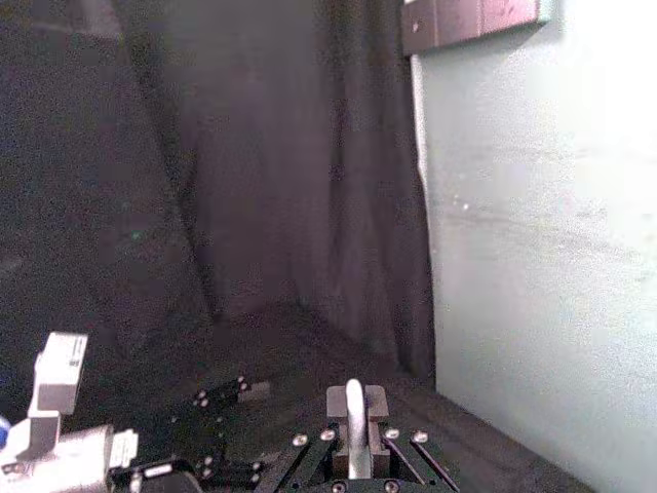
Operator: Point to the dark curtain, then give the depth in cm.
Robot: <258, 154>, 77.9cm
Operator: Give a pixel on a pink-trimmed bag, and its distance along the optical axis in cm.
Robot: I can't find the pink-trimmed bag in this picture.
